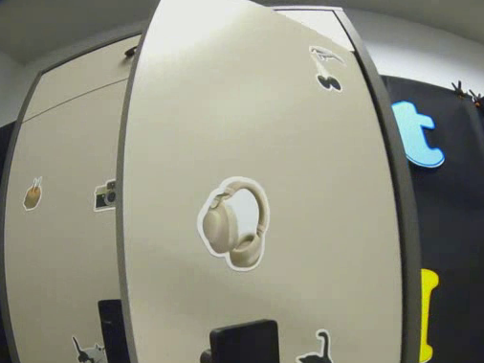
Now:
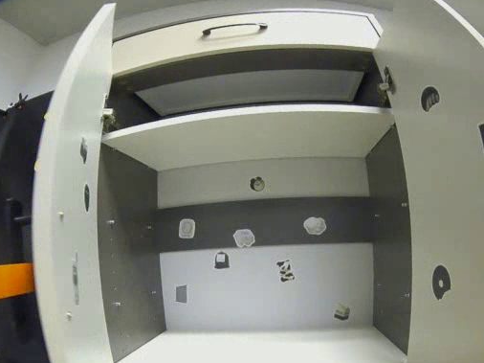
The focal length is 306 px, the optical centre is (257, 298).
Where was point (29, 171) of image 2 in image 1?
out of view
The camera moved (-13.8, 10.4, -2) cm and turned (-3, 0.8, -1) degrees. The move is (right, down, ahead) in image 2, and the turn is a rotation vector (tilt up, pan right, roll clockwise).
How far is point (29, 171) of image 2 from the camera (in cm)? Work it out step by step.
In image 1: out of view, so can't triangulate
Depth ≈ 71.9 cm
